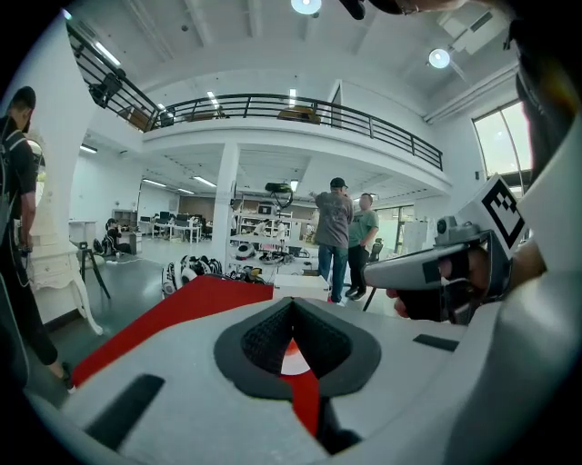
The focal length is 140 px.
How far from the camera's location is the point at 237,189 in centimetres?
227.4

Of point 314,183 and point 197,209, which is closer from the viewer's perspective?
point 314,183

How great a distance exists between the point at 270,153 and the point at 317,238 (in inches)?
94.08

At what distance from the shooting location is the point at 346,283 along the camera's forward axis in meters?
2.49

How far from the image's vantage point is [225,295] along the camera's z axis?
0.54m

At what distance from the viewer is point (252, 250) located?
260.1cm

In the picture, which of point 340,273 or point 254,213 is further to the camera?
point 254,213

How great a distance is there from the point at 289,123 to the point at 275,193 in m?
1.27

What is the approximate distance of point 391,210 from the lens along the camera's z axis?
5.08m

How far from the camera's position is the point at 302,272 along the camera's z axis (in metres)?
2.30

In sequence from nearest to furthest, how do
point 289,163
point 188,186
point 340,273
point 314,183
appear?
point 340,273 → point 289,163 → point 314,183 → point 188,186

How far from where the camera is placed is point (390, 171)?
232.9 centimetres

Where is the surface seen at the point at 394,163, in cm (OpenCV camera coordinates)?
(209.7, -138.7, 224.4)

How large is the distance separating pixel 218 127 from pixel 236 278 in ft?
8.52

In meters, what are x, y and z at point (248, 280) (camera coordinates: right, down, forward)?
(-0.699, 0.814, 2.125)

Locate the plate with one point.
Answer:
(297, 364)

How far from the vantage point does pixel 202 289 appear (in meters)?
0.54

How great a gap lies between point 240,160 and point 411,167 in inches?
163.39
